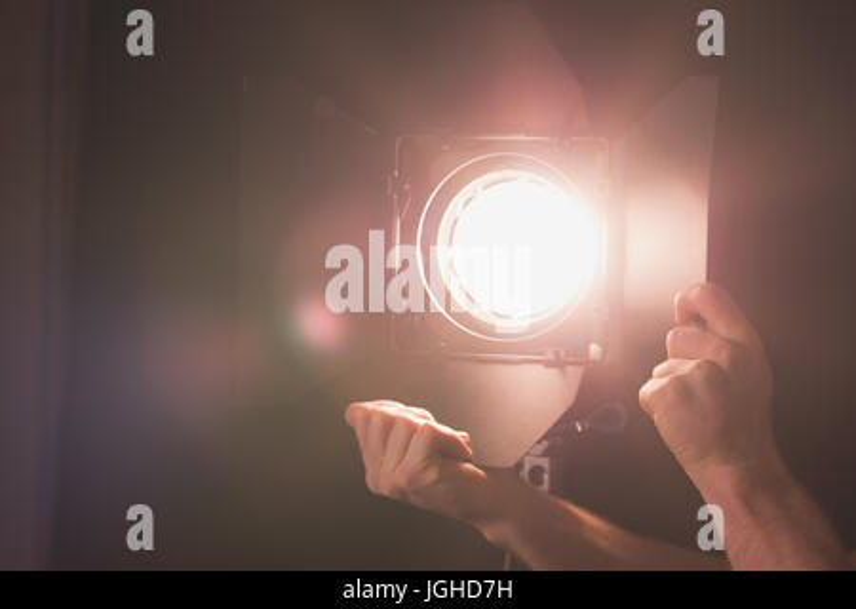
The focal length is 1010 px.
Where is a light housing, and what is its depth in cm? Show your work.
Location: (514, 242)
Edges: (470, 137), (544, 362)
Apparent span = √((544 − 470)² + (362 − 137)²) = 237 px
Actual span ≈ 19.1 cm
Depth = focal length × actual span / apparent span = 1010 × 19.1 / 237 = 81.4 cm
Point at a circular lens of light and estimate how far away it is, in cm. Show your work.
Location: (518, 248)
Edges: (442, 271), (596, 225)
Apparent span = √((596 − 442)² + (271 − 225)²) = 161 px
Actual span ≈ 13.0 cm
Depth = focal length × actual span / apparent span = 1010 × 13.0 / 161 = 81.6 cm
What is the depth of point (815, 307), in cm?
96.8
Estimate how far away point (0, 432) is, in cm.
90.2
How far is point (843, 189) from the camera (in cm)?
97.2
